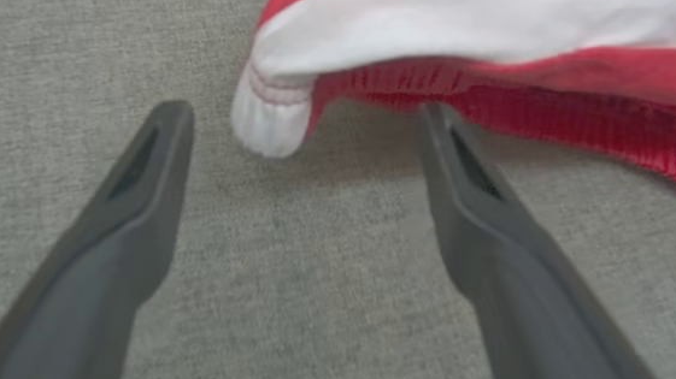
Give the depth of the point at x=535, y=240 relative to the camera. 7.8 centimetres
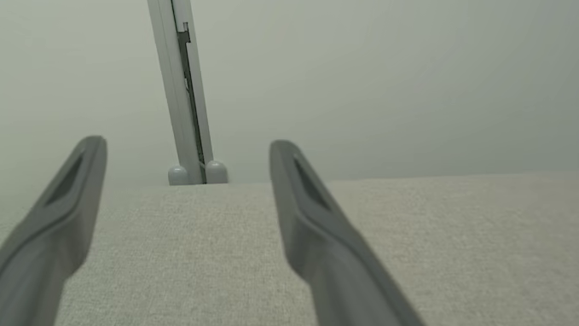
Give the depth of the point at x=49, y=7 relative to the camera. 62.2 centimetres
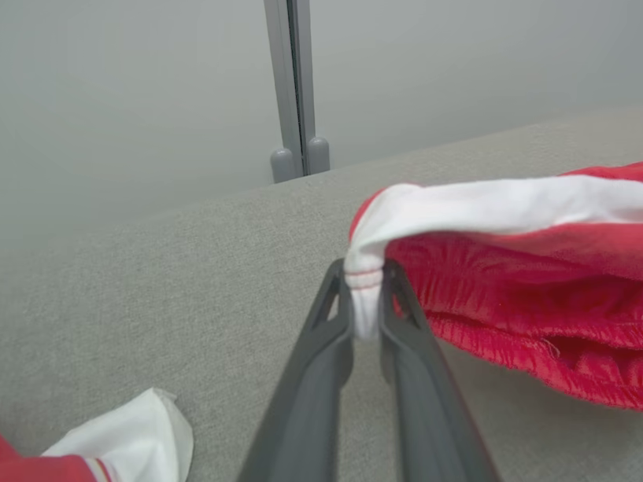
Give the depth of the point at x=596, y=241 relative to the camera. 11.2 centimetres
